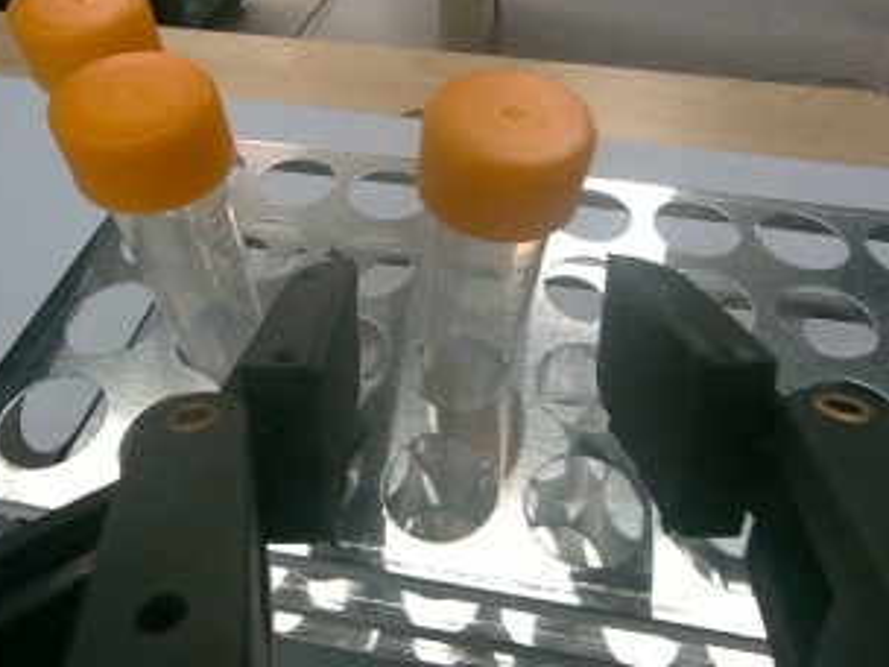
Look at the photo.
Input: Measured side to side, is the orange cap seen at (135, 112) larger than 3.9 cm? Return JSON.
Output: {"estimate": false}
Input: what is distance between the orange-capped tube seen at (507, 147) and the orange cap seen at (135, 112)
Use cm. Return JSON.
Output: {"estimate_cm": 4.5}
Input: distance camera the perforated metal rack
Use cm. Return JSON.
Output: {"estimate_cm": 9.2}
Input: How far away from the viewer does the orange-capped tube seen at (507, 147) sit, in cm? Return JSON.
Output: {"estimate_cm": 7.0}
